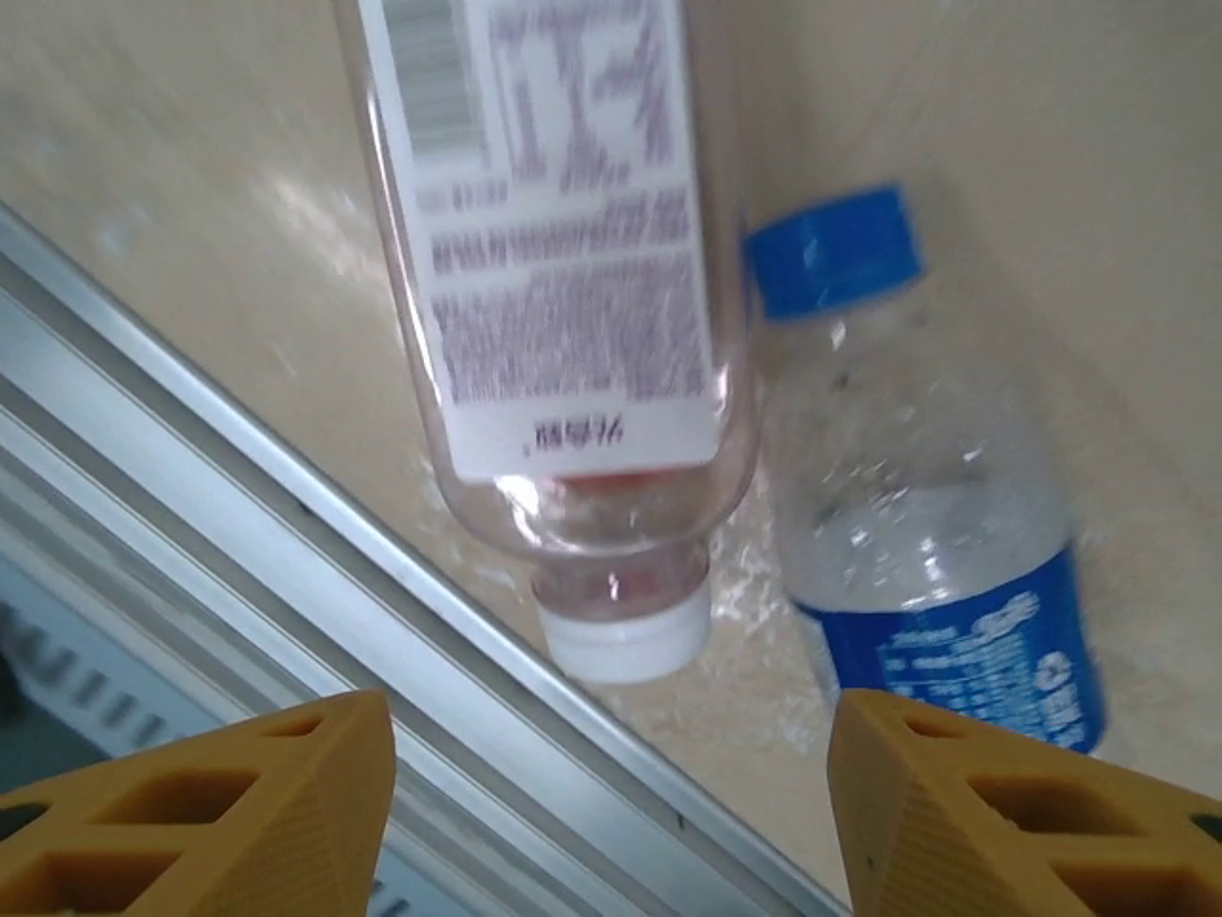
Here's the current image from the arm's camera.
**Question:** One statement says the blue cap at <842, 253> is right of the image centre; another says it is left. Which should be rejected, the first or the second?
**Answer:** The second

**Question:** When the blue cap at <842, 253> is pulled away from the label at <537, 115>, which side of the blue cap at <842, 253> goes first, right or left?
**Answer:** Right

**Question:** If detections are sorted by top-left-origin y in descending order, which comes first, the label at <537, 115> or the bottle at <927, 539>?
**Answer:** The bottle

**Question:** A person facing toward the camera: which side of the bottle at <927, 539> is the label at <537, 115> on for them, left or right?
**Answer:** Right

